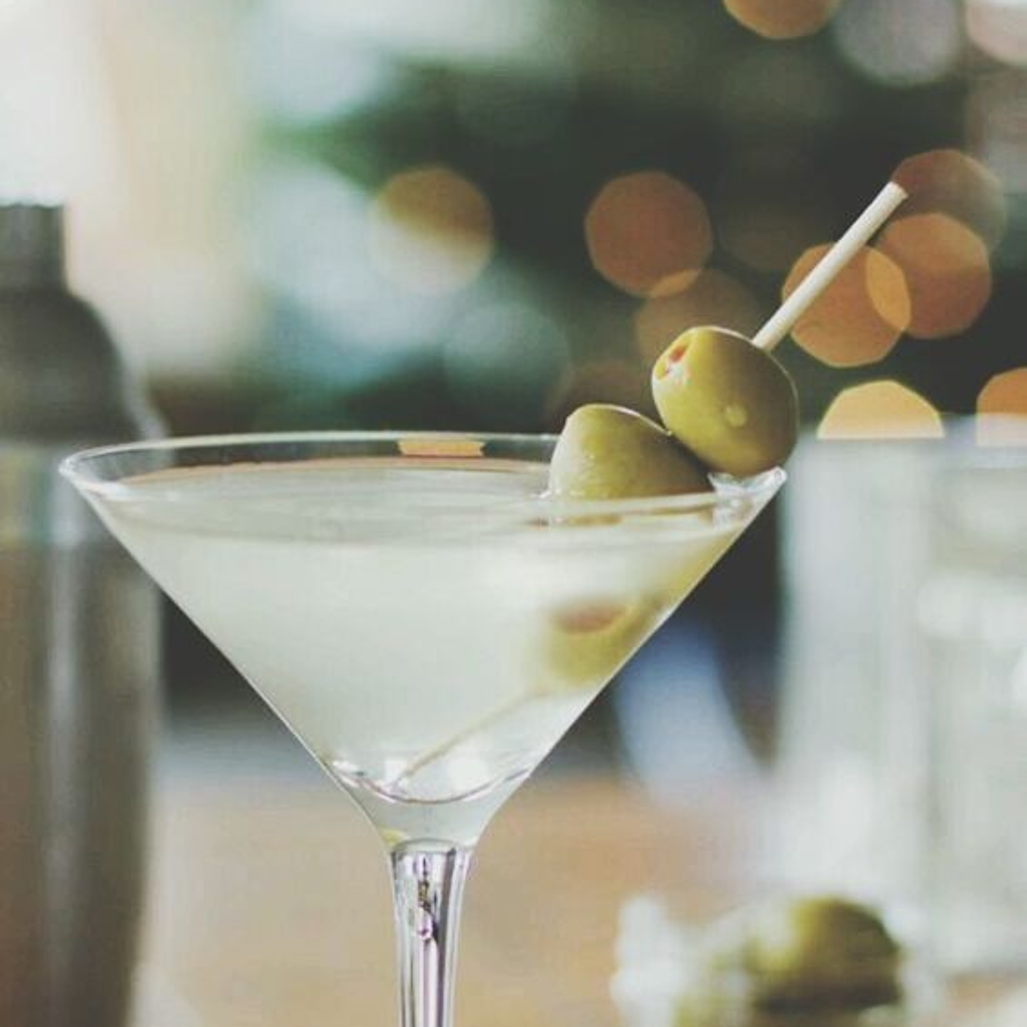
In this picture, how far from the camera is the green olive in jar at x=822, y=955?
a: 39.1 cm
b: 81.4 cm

b

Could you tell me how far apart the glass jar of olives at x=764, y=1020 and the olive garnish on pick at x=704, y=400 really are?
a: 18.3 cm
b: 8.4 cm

a

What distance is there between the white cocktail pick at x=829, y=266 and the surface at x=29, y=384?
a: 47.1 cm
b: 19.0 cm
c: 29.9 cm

b

